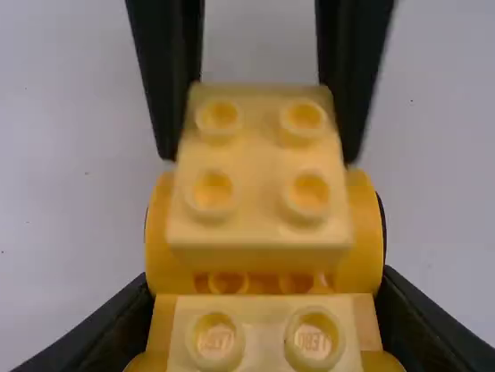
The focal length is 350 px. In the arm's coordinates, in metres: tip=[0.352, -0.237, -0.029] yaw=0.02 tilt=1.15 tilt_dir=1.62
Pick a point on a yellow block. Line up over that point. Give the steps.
Yellow block: at (259, 206)
Going straight down, the gripper lands at: (265, 287)
Offset right in the picture ≈ 0.002 m
Offset up in the picture ≈ 0.001 m
Picture right, in the arm's axes = (cos(yaw), sin(yaw)) = (cos(0.02), sin(0.02)) = (1.000, 0.020)
Picture up, in the arm's axes = (-sin(yaw), cos(yaw)) = (-0.020, 1.000)
Move = offset right · picture right + offset up · picture up = 0.002 · (1.000, 0.020) + 0.001 · (-0.020, 1.000) = (0.002, 0.001) m
Goal = tip + move = (0.352, -0.237) + (0.002, 0.001) = (0.354, -0.236) m
Distance to move = √(0.002² + 0.001²) = 0.002 m
Lined up before the move (within 0.02 m)? 0.002 < 0.02, so yes
